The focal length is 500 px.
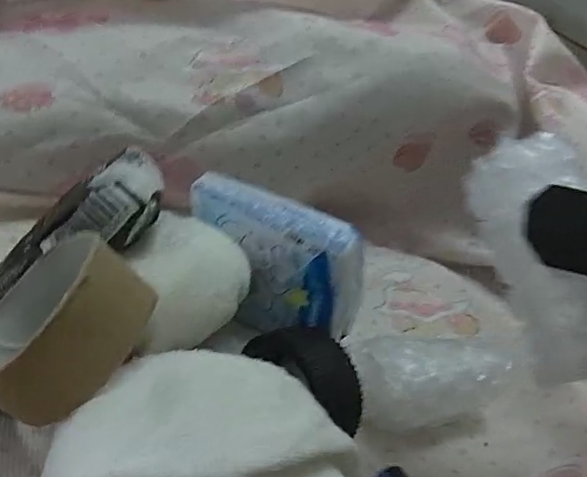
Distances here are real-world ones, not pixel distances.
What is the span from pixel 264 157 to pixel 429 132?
0.352 feet

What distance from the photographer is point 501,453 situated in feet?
0.57

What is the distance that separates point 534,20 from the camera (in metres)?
0.33

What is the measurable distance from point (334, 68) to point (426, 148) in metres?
0.07

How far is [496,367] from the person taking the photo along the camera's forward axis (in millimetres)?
188

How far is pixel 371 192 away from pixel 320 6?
0.13m

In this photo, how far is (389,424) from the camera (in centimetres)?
16.8

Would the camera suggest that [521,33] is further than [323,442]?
Yes

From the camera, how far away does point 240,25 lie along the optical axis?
0.898 ft

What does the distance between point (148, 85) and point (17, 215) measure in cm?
9.3

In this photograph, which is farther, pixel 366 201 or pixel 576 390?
pixel 366 201

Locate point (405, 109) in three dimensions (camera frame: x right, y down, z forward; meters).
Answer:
(0.067, -0.076, 0.279)

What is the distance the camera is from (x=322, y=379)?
6.09 inches

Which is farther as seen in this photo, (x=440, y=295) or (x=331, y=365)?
(x=440, y=295)

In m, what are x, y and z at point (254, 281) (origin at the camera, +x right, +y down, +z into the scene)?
(-0.015, 0.016, 0.186)

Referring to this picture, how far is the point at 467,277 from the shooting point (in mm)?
322

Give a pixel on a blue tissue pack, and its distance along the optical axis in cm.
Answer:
(283, 249), 17.7 cm

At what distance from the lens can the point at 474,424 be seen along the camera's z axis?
0.18 meters
